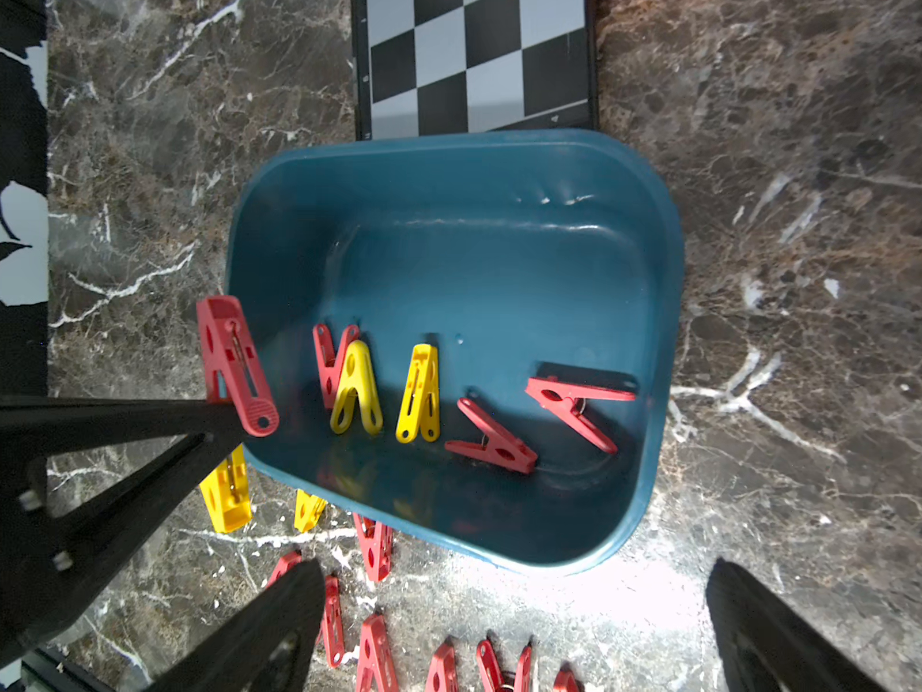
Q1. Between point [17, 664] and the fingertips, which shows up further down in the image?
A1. point [17, 664]

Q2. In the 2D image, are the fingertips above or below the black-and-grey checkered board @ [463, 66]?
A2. below

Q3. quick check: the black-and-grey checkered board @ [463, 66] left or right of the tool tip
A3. left

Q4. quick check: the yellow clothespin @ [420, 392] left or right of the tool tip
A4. left

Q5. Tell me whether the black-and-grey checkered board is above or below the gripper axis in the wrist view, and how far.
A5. up 4.9 inches

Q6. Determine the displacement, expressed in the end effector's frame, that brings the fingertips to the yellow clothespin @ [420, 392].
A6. left 2.2 inches, down 1.4 inches, forward 5.4 inches

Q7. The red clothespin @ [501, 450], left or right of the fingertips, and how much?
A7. left 0.3 inches

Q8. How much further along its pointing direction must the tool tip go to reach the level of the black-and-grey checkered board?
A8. 7.4 inches

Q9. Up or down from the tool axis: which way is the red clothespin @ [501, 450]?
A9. down

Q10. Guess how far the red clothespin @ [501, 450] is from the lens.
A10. 8.7 inches

